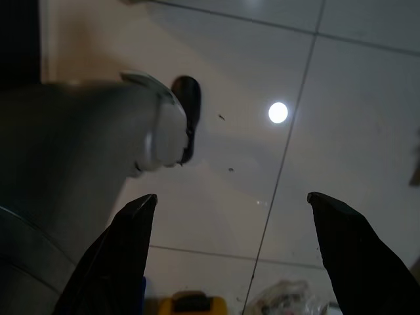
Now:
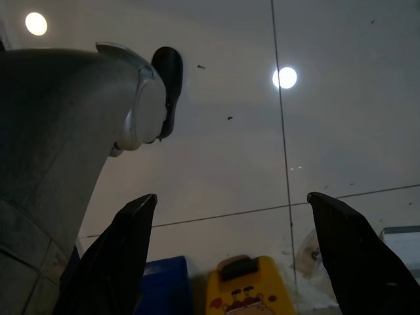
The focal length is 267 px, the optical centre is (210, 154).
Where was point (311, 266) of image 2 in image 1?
out of view
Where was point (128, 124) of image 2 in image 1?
moved
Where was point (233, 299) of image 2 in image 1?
out of view
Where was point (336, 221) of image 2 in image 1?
on the gripper
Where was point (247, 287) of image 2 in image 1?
out of view
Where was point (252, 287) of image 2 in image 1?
out of view
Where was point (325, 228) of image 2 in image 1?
on the gripper
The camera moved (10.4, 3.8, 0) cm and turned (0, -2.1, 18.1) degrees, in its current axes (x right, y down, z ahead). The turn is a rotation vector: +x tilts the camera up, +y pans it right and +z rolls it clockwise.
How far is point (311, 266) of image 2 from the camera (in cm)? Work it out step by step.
Match in image 1: out of view, so can't triangulate
Estimated depth ≈ 66.8 cm
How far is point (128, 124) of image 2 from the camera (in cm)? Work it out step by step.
Match in image 1: it moved, so can't triangulate
Estimated depth ≈ 20.9 cm
